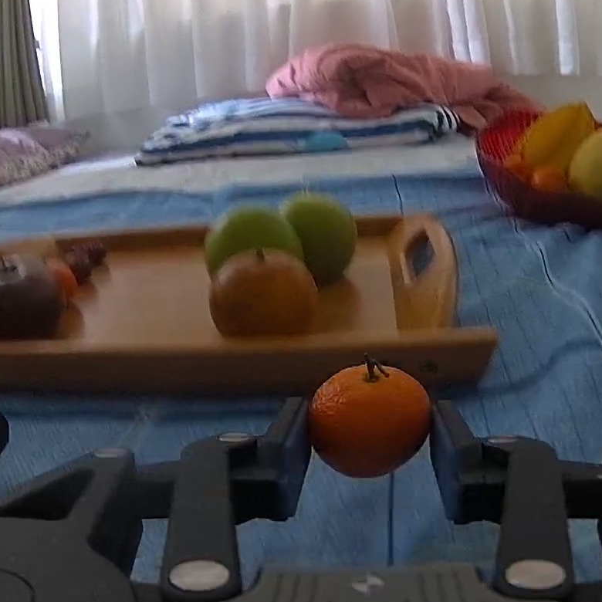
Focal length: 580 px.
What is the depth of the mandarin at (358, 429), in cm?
12.9
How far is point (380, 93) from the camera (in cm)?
118.3
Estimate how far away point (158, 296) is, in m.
0.36
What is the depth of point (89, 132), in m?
1.66
